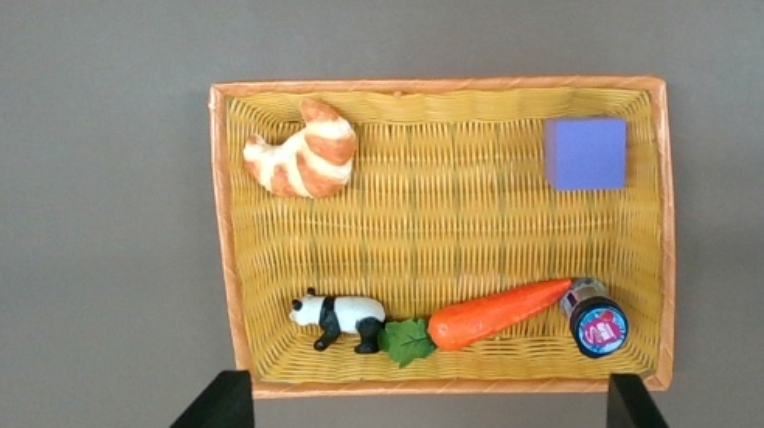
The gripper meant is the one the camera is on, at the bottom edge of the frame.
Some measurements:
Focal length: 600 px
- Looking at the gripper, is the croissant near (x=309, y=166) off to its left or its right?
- Left.
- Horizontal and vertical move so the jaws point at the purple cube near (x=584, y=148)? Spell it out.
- Right eleven centimetres / up six centimetres.
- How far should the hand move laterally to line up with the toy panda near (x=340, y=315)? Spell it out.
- Left eleven centimetres.
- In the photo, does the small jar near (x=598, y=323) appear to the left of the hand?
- No.
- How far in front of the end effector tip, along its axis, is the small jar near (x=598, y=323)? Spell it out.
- Thirty-four centimetres.
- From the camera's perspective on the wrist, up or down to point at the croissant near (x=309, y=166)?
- Up.
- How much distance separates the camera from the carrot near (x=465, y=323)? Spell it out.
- Fifty-six centimetres.
